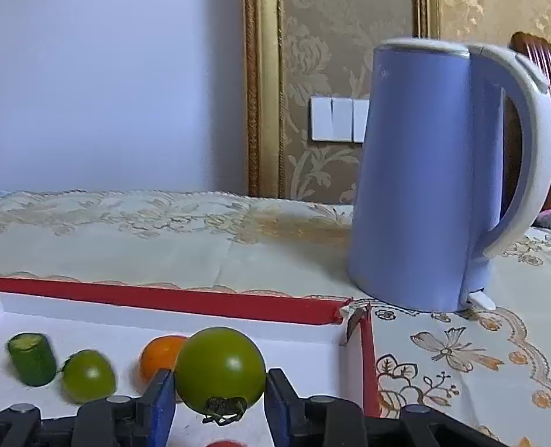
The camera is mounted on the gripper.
Need to know the nearer one: the point at (431, 196) or the point at (338, 403). point at (338, 403)
Would the point at (13, 54) be more than 210 centimeters from the camera in this shot? no
Estimate the distance from the camera to the point at (235, 363). I need it in cm. Digits only. 12.5
In this image, is the point at (221, 104) over 200 centimeters away from the camera? no
Which one is closer up, the point at (3, 24) or the point at (550, 329)? point at (550, 329)
Please compute the straight-line distance between the point at (221, 104) and the point at (3, 24). I need it in cm. Digits only. 57.5
How far apart, point to point, are the point at (338, 403) and the point at (13, 54) in cm? Digits only. 108.0
